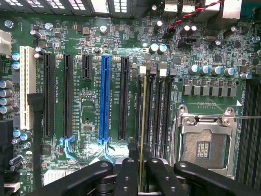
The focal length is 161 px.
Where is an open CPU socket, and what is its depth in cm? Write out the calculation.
Location: (204, 143)
Edge pixels: (172, 136), (234, 142)
Apparent size = √((234 - 172)² + (142 - 136)²) = 62 px
Actual size ≈ 7.5 cm
Depth = focal length · actual size / apparent size = 161 · 7.5 / 62 = 19.5 cm
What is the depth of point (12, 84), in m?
0.174
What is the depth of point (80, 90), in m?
0.178
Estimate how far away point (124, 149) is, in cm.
18.5
